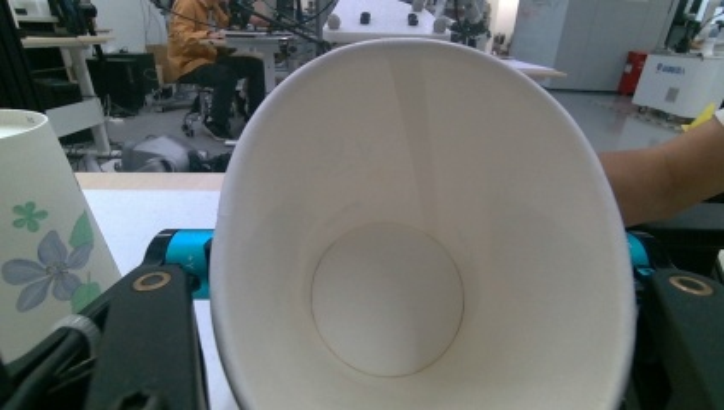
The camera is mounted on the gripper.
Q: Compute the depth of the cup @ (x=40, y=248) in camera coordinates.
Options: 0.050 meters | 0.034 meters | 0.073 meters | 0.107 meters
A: 0.107 meters
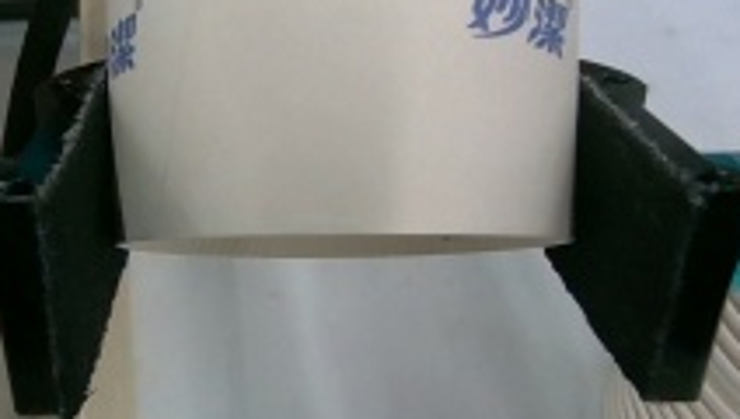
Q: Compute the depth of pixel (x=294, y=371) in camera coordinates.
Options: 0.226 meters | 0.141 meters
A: 0.226 meters
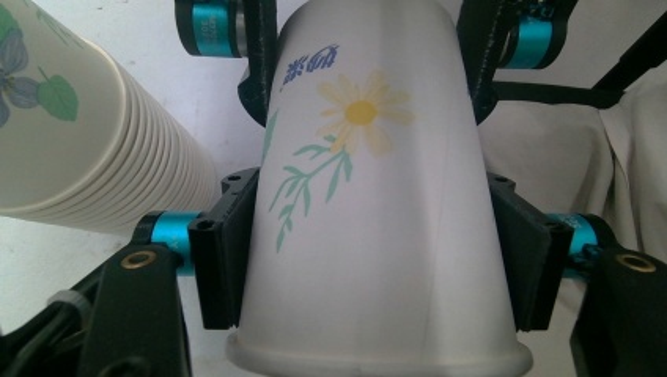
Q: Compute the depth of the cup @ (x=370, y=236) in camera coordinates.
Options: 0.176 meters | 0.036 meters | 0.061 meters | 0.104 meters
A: 0.061 meters
